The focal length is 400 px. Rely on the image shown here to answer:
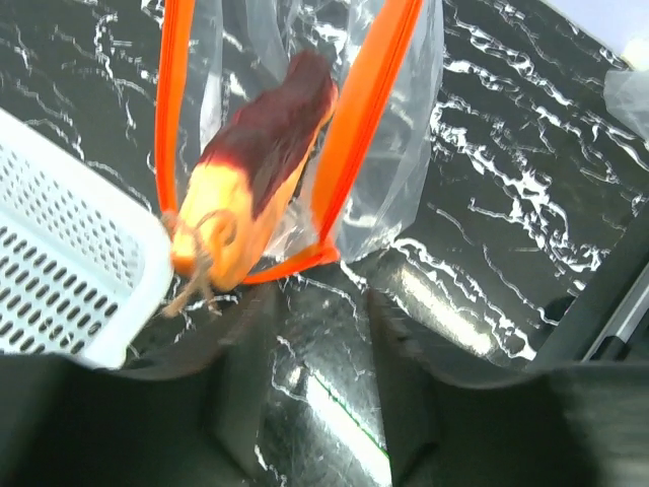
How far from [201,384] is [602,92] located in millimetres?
539

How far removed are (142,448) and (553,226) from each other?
394 millimetres

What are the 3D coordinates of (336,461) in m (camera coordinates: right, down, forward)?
(0.007, 0.146, 0.269)

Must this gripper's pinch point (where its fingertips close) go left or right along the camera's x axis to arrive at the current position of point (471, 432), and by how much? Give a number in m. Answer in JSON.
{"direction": "right", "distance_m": 0.021}

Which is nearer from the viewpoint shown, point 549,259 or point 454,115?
point 549,259

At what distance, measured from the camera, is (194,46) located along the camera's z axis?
38.6 cm

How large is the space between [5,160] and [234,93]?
19.8 cm

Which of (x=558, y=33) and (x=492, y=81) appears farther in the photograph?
(x=558, y=33)

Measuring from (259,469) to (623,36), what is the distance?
24.18 inches

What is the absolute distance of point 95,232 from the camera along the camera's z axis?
0.24m

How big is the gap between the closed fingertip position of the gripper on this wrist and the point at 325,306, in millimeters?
161

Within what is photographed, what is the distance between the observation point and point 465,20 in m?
0.45

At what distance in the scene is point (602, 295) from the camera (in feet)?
1.14

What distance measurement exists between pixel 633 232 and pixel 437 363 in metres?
0.40

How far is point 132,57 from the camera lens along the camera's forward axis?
14.69 inches

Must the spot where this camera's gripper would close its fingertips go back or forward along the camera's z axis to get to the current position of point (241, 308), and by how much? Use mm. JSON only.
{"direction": "back", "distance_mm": 31}

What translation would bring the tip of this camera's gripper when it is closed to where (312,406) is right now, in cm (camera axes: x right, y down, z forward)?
(-0.7, 9.4, 13.1)

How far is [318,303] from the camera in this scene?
1.010 ft

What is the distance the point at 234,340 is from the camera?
9.1cm

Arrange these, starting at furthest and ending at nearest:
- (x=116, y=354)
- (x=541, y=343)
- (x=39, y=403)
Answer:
(x=541, y=343) > (x=116, y=354) > (x=39, y=403)

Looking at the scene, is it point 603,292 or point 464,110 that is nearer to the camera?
point 603,292

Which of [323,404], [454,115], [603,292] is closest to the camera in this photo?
[323,404]

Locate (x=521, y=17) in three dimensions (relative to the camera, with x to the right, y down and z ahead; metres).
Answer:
(0.235, -0.276, 0.470)

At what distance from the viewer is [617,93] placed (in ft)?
1.28

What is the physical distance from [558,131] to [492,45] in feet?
0.41

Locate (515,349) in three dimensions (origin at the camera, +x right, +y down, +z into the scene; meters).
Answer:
(0.152, 0.082, 0.316)

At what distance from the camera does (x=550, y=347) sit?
1.055 ft
